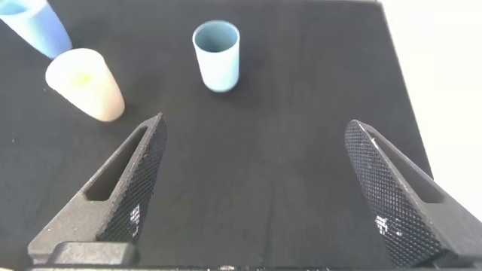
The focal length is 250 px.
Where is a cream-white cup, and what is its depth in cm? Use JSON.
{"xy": [86, 83], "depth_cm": 36.2}
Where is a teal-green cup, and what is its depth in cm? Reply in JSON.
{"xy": [217, 56], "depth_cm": 35.8}
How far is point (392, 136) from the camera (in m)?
0.404
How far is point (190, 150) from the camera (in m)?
0.395
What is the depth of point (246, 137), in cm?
40.6
